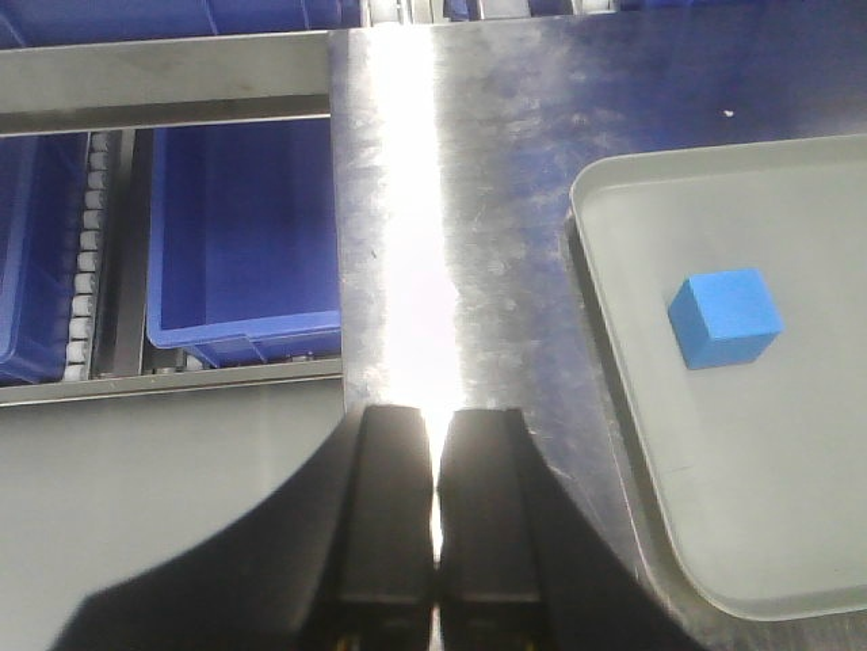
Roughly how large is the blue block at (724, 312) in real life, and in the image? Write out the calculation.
Physical span ≈ 4.5 cm
Edge pixels: (719, 273), (731, 364)
Span in the image = √((731 − 719)² + (364 − 273)²) = 92 px
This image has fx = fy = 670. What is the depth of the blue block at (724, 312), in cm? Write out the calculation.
Distance from the camera = focal length × physical span / span in the image = 670 × 4.5 / 92 = 32.8 cm
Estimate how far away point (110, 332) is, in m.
1.010
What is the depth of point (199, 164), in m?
1.035
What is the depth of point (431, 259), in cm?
37.0
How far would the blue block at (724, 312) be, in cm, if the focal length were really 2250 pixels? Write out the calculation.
Distance from the camera = focal length × physical span / span in the image = 2250 × 4.5 / 92 = 110.1 cm
